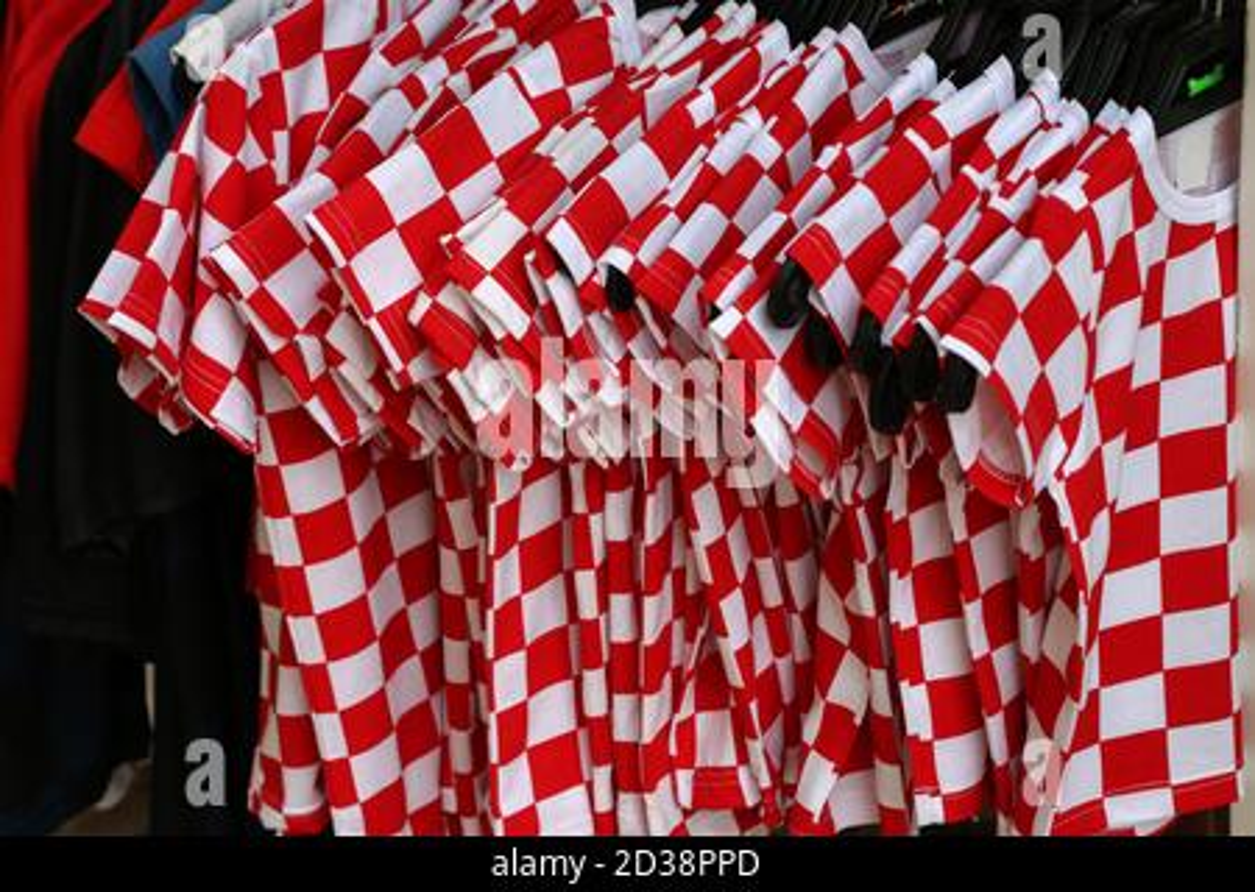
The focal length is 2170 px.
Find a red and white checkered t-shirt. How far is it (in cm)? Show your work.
Location: (927, 522)
Edge pixels: (921, 823), (1016, 104)
Size in pixels = √((1016 − 921)² + (823 − 104)²) = 725 px
Actual size ≈ 63.0 cm
Depth = focal length × actual size / size in pixels = 2170 × 63.0 / 725 = 188.6 cm
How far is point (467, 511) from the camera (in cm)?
200.9
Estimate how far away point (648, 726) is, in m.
1.979
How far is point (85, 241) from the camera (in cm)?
204.9
